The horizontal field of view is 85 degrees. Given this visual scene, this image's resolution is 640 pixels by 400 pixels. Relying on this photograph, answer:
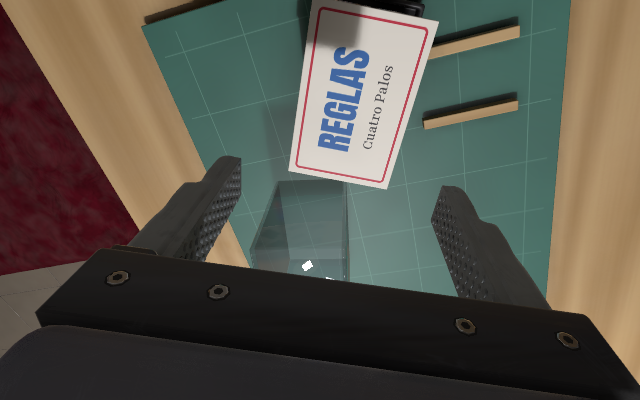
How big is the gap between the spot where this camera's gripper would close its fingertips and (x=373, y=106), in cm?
4.9

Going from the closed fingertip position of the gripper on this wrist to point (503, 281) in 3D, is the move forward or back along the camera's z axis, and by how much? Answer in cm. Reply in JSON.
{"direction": "back", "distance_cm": 6.1}

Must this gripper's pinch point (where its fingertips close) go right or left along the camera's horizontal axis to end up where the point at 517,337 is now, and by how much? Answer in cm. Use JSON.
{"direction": "right", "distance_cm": 3.1}

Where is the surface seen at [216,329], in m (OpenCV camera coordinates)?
(-0.019, 0.023, 0.063)

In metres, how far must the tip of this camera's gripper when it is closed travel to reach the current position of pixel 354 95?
0.05

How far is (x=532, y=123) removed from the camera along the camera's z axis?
276mm

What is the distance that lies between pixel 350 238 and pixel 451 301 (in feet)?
0.89

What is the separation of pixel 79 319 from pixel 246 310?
0.095 feet

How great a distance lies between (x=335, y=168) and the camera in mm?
196

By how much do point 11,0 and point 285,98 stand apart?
0.22 m

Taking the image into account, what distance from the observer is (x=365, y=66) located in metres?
0.17

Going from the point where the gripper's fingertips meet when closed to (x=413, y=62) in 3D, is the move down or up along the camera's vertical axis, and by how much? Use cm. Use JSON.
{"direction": "up", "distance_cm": 6.1}

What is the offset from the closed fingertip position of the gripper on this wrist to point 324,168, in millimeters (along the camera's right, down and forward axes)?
(-6, -13, 33)

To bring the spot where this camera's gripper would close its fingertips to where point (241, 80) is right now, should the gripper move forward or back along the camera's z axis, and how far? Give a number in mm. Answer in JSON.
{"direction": "forward", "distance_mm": 112}

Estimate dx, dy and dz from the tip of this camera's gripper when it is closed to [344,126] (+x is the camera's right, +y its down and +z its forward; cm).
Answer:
(0.4, -3.4, 2.0)

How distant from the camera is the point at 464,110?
0.27m

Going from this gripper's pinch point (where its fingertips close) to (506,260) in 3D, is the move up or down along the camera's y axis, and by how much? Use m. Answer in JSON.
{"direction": "down", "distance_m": 0.024}

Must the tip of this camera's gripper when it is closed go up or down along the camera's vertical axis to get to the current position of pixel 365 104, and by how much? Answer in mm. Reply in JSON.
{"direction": "up", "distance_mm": 44}

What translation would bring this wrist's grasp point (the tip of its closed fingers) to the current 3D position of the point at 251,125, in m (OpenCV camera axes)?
(-0.067, -0.058, 0.130)

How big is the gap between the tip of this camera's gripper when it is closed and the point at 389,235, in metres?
0.19
